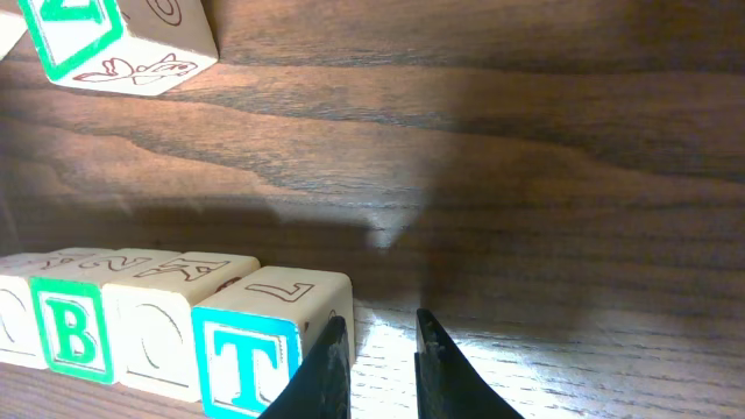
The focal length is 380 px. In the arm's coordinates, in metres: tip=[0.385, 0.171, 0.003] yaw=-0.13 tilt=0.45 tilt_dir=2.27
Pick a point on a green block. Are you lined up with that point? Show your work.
Green block: at (68, 306)
Where the gripper would land: (384, 324)
Gap right in the picture: about -0.083 m
Gap up in the picture: about 0.005 m
Picture right, in the arm's axes = (cos(yaw), sin(yaw)) = (cos(-0.13), sin(-0.13)) = (0.992, -0.130)
Picture up, in the arm's axes = (-sin(yaw), cos(yaw)) = (0.130, 0.992)
Move = gap right * picture right + gap up * picture up = -0.083 * (0.992, -0.130) + 0.005 * (0.130, 0.992) = (-0.082, 0.016) m
Goal = tip + move = (0.385, 0.171) + (-0.082, 0.016) = (0.303, 0.187) m
Distance to move = sqrt((-0.082)^2 + 0.016^2) = 0.084 m
Lined up (within 0.02 m)? 0.084 >= 0.02, so no
